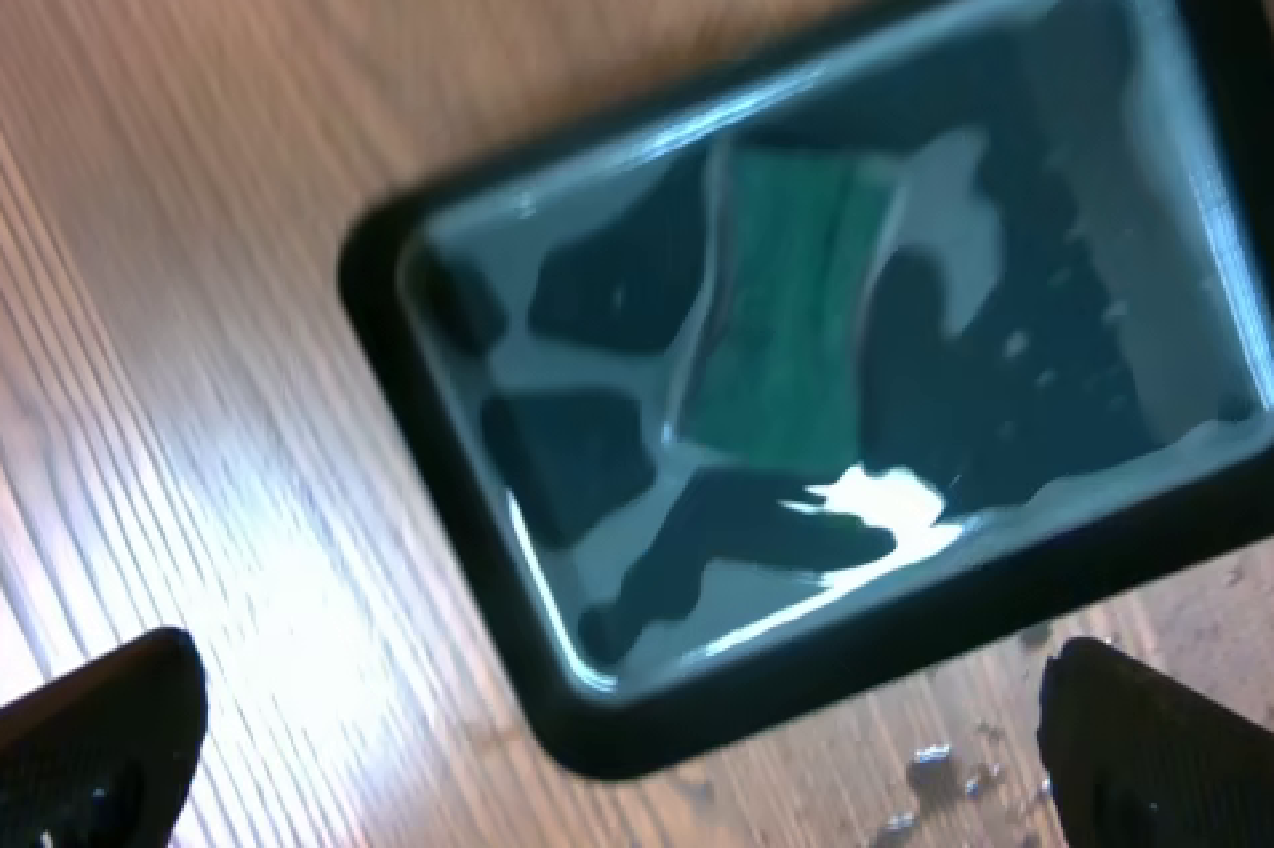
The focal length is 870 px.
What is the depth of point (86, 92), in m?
0.272
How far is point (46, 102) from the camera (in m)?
0.273
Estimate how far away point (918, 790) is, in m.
0.300
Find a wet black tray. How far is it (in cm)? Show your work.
Location: (872, 353)
Endpoints: (764, 54), (1005, 629)
Span in the image = √((1005 - 764)² + (629 - 54)²) = 623 px
Actual span ≈ 20.4 cm
Distance = focal length × actual span / span in the image = 870 × 20.4 / 623 = 28.5 cm
